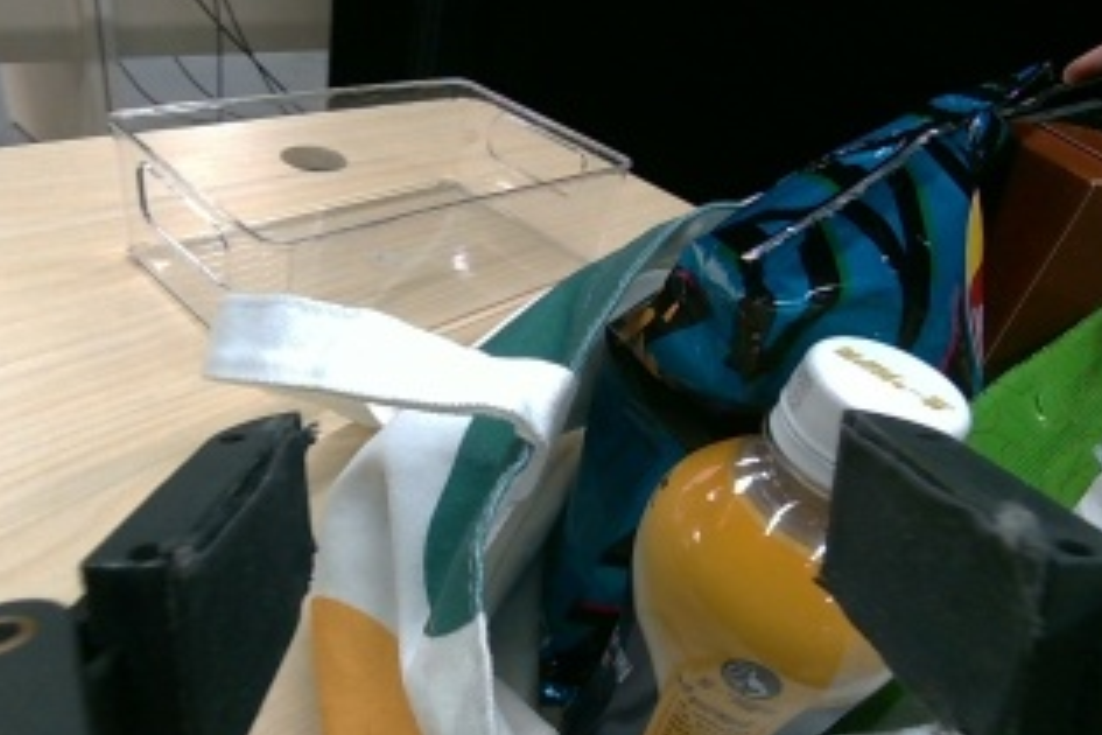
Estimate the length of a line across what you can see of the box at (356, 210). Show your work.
Real size ~ 27.6 cm
Edges: (127, 210), (610, 210)
Apparent size = 610 - 127 = 483 px
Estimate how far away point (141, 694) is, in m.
0.066
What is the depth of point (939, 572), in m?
0.076
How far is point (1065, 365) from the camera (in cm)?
20.6
